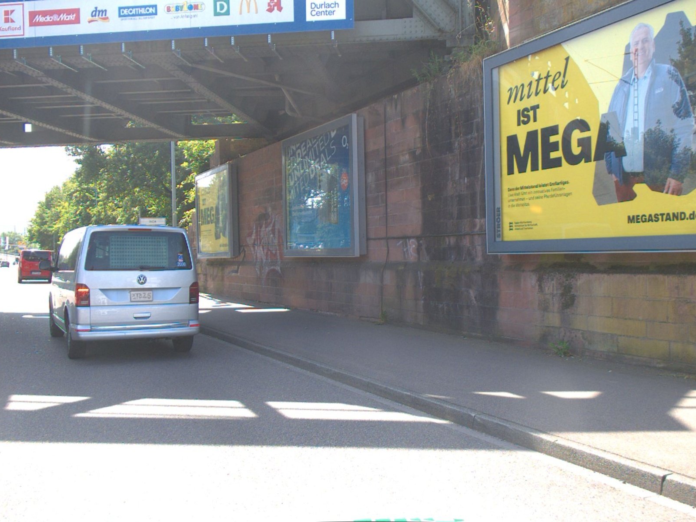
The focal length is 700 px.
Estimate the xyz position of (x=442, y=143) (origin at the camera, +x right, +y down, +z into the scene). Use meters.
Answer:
(1.61, -1.90, 11.88)

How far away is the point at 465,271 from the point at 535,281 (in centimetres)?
165

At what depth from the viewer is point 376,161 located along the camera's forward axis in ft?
45.8

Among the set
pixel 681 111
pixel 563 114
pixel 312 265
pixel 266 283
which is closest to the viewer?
pixel 681 111

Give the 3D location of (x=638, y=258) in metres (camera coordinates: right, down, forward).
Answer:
(3.57, -0.03, 8.52)

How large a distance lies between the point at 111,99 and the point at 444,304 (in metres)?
11.1

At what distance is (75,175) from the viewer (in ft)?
144

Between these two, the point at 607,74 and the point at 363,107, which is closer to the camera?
the point at 607,74

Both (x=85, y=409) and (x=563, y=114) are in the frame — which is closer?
(x=85, y=409)

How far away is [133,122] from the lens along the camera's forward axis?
65.3ft

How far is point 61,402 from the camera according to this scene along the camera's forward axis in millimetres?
7586

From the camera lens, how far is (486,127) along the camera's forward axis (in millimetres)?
10540

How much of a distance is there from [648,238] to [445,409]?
3.24 m

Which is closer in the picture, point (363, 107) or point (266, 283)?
point (363, 107)

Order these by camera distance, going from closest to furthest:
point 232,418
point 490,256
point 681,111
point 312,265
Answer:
point 232,418 → point 681,111 → point 490,256 → point 312,265

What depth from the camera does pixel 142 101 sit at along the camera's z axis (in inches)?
727

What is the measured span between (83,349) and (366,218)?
20.6ft

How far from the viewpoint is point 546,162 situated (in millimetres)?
9460

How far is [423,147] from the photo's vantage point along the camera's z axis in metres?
12.5

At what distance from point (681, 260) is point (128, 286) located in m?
7.16

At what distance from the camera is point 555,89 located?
30.5 ft

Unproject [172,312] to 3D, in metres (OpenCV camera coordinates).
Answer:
(-2.52, 0.71, 10.14)

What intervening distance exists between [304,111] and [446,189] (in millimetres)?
8558
